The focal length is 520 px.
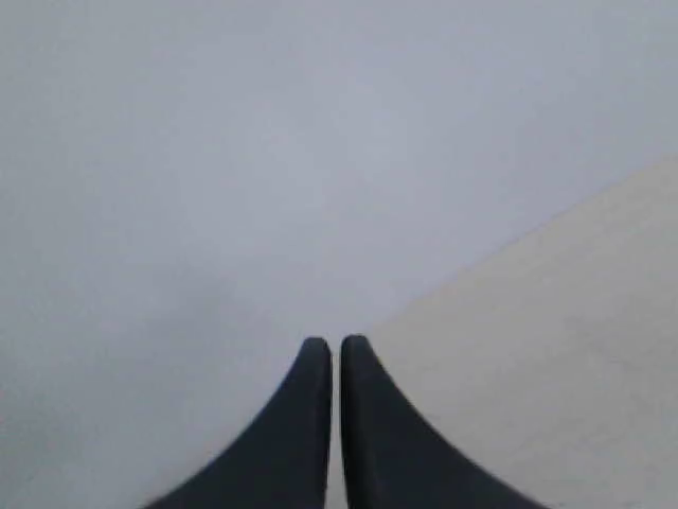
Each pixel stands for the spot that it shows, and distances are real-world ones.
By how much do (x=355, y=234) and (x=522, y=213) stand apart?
0.20 m

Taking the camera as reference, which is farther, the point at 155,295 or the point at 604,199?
the point at 604,199

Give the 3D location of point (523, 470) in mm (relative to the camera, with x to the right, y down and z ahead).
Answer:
(132, 168, 373)

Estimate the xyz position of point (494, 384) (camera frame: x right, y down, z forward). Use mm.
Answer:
(138, 134, 464)

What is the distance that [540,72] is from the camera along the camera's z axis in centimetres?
58.2

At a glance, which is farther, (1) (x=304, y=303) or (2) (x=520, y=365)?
(1) (x=304, y=303)

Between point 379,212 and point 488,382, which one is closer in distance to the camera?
point 488,382

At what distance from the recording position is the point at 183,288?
0.54 metres

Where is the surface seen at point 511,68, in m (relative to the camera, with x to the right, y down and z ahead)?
(0.189, -0.179, 0.573)

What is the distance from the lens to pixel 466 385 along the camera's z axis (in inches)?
18.97

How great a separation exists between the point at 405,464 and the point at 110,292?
514 mm

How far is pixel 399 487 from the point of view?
0.06m

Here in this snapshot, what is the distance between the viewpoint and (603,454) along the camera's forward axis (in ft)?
1.15

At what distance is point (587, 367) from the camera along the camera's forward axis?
42.3 cm

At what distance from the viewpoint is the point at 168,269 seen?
534 mm

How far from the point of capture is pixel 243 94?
518mm

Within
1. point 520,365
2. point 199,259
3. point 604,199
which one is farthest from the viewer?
point 604,199

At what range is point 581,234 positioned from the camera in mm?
605

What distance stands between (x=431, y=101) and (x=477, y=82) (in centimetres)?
5.5

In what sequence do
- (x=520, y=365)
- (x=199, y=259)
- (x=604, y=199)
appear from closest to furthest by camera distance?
(x=520, y=365) → (x=199, y=259) → (x=604, y=199)

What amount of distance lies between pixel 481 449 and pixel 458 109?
1.121 feet

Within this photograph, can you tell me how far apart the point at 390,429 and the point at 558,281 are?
0.52 meters

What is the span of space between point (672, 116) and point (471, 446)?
1.563 feet
